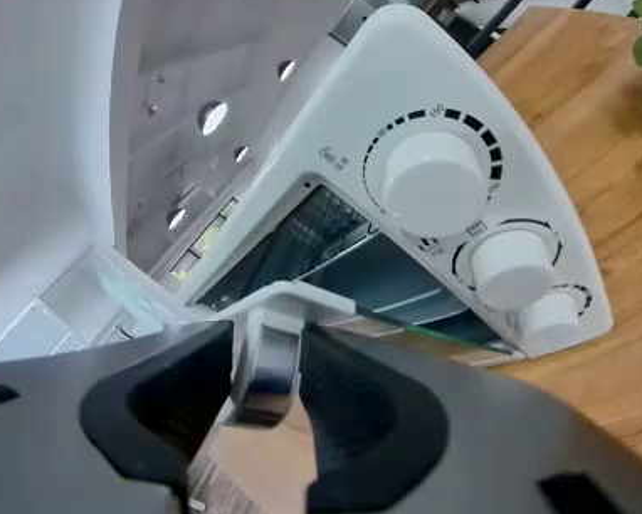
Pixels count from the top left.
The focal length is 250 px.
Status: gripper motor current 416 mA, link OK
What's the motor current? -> The gripper motor current is 416 mA.
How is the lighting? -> Bright indoor light, slightly soft image
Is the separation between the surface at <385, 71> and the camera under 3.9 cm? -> No.
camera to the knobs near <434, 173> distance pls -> 8.4 cm.
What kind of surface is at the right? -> It is a wooden surface with a warm brown grain.
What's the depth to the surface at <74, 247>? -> 216.0 cm.
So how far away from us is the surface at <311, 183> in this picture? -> 12.8 cm.
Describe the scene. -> A gripper with grey and black fingers is close to a white toaster oven, with a metallic handle between its fingers. The oven has three white knobs and a glass door, and appears tilted in the view. A wooden surface is on the right, and a pale ceiling with round lights is at the upper left.
